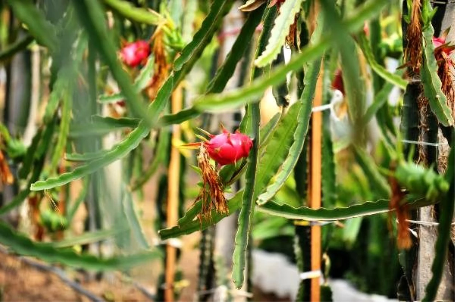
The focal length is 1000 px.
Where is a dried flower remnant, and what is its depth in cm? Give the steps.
Pixel: (400, 214)
Opposite edges: (392, 176), (405, 249)
Size in the image = sqrt((405 - 392)**2 + (249 - 176)**2) = 74 px
Physical size ~ 13.6 cm
Distance from the camera = focal length * physical size / size in the image = 1000 * 13.6 / 74 = 183.8 cm
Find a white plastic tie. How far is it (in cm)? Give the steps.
Pixel: (330, 105)
Opposite edges: (311, 111), (342, 94)
Size in the image = sqrt((342 - 311)**2 + (111 - 94)**2) = 35 px
Physical size ~ 9.0 cm
Distance from the camera = focal length * physical size / size in the image = 1000 * 9.0 / 35 = 257.1 cm
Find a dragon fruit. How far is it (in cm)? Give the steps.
Pixel: (135, 53)
Opposite edges: (121, 59), (149, 45)
Size in the image = sqrt((149 - 121)**2 + (59 - 45)**2) = 31 px
Physical size ~ 8.4 cm
Distance from the camera = focal length * physical size / size in the image = 1000 * 8.4 / 31 = 271.0 cm
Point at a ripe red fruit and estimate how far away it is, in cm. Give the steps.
Pixel: (228, 147)
Opposite edges: (207, 150), (252, 143)
Size in the image = sqrt((252 - 207)**2 + (150 - 143)**2) = 46 px
Physical size ~ 9.2 cm
Distance from the camera = focal length * physical size / size in the image = 1000 * 9.2 / 46 = 200.0 cm
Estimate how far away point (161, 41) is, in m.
2.514
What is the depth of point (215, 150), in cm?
200.1
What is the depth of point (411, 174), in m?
1.753
